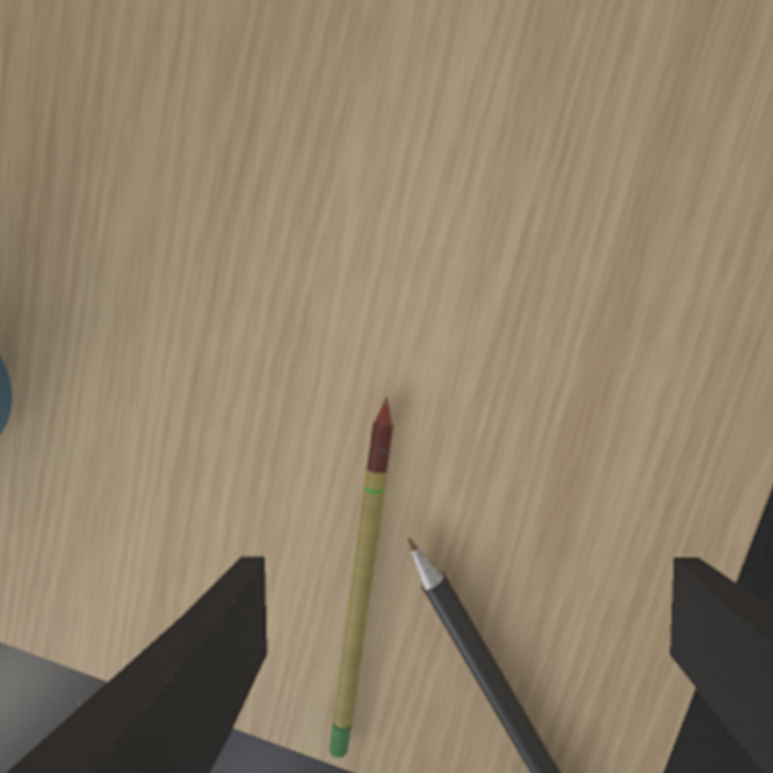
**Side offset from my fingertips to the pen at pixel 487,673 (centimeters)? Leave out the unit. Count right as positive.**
1.6

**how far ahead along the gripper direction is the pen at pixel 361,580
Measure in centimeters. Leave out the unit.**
8.2

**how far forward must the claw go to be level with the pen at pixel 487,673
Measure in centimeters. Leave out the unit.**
7.5

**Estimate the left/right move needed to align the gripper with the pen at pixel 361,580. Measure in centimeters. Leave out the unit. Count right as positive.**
-3.0

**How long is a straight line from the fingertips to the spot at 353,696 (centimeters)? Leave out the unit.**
12.9

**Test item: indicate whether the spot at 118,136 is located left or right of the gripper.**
left

